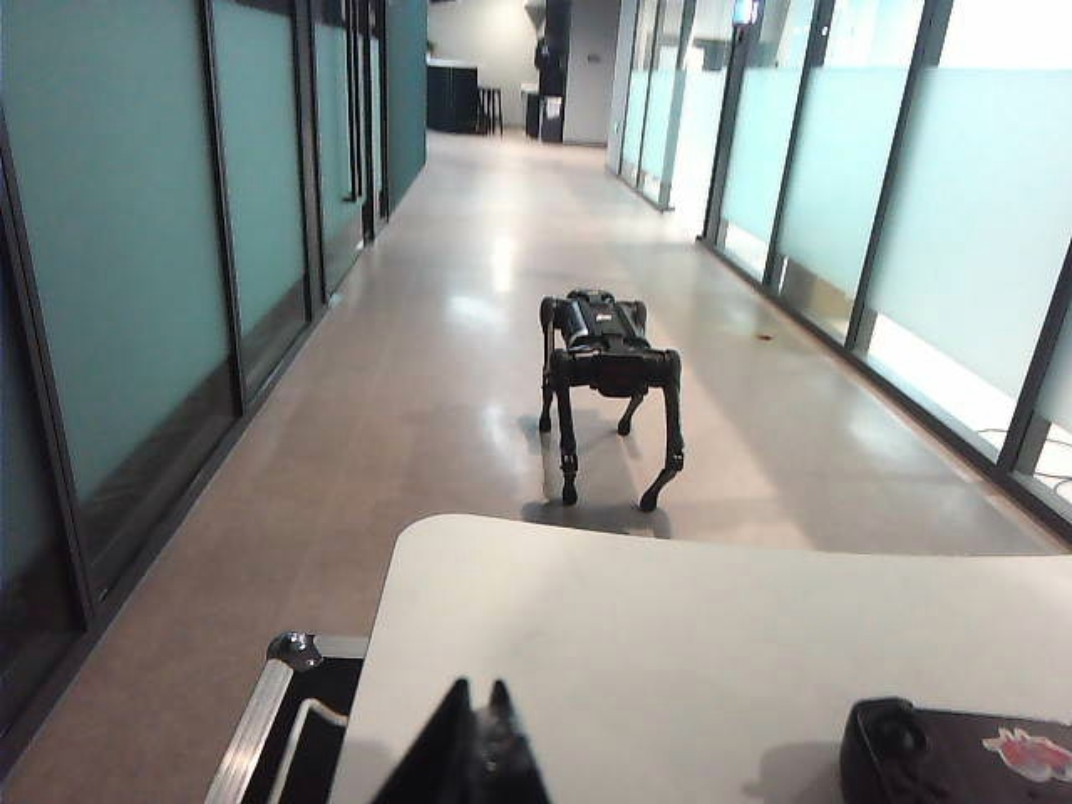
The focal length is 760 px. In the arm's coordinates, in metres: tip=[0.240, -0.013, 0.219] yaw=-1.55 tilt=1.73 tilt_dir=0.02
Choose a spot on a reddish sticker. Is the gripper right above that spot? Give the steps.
Reddish sticker: pixel (1035, 757)
Spot straight below the gripper: below the image
Offset right in the image ≈ 0.275 m
Offset up in the image ≈ 0.241 m
Image right, in the arm's axes = (cos(yaw), sin(yaw)) = (cos(-1.55), sin(-1.55)) = (0.021, -1.000)
Image up, in the arm's axes = (-sin(yaw), cos(yaw)) = (1.000, 0.021)
Move = offset right * image right + offset up * image up = 0.275 * (0.021, -1.000) + 0.241 * (1.000, 0.021) = (0.247, -0.270) m
Target = tip + move = (0.240, -0.013) + (0.247, -0.270) = (0.487, -0.283) m
Distance to move = sqrt(0.247^2 + (-0.270)^2) = 0.366 m
Lined up (within 0.02 m)? 0.366 >= 0.02, so no
